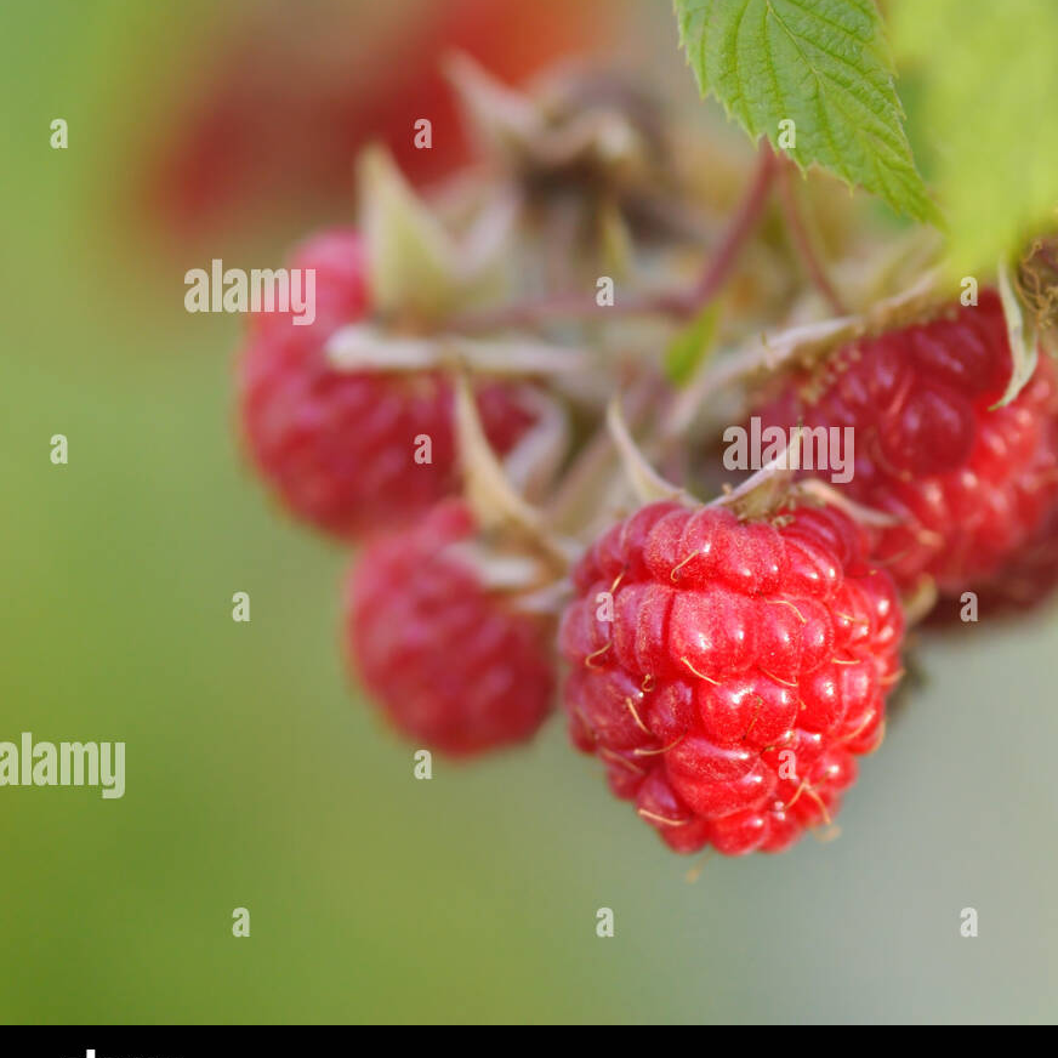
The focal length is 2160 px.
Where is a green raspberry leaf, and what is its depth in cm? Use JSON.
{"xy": [795, 52], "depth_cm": 11.3}
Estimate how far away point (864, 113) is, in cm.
11.2
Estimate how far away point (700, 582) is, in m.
0.122
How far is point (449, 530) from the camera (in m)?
0.148
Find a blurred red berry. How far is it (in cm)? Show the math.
Location: (944, 445)
Endpoints: (862, 341), (1025, 546)
Size in the image = √((1025 - 862)² + (546 - 341)²) = 262 px
Actual size ≈ 1.6 cm
Depth = focal length · actual size / size in the image = 2160 · 1.6 / 262 = 13.2 cm
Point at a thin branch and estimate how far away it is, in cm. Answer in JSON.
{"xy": [806, 242], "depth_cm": 12.9}
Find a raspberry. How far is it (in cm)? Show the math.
Location: (729, 667)
Endpoints: (716, 847), (741, 523)
Size in the image = √((741 - 716)² + (847 - 523)²) = 325 px
Actual size ≈ 1.8 cm
Depth = focal length · actual size / size in the image = 2160 · 1.8 / 325 = 12.0 cm
